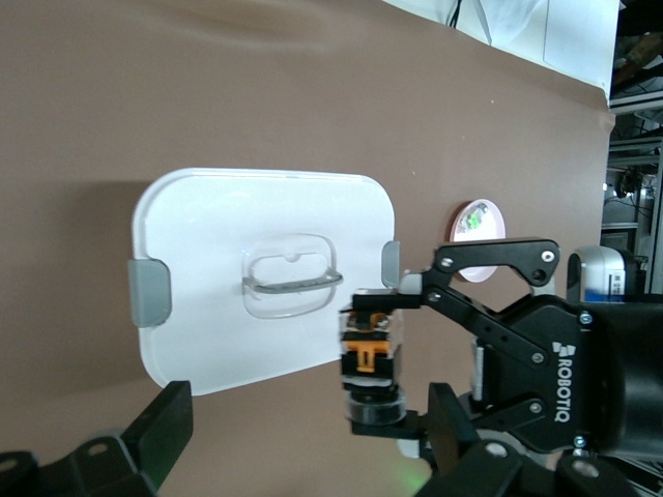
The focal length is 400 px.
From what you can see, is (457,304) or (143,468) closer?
(143,468)

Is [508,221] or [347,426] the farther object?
[508,221]

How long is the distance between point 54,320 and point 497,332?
0.494m

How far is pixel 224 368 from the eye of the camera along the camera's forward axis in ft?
1.423

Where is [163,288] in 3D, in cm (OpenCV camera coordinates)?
(-16.6, 3.4, 38.6)

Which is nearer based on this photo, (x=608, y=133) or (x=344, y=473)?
(x=344, y=473)

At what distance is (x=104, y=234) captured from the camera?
0.488 m

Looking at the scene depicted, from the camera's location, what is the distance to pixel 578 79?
1.099 m

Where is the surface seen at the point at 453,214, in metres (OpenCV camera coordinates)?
(0.252, -0.081, 0.853)

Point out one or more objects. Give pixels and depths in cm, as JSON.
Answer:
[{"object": "blocky switch", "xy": [371, 347], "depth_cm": 20.2}]

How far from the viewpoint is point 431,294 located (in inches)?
8.21

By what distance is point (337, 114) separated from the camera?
26.03 inches

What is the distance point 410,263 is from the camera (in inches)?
31.28

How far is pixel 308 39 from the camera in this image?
2.019 feet

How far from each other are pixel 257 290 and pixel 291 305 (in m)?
0.064

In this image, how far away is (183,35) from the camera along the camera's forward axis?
514 mm

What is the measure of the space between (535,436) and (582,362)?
0.042m
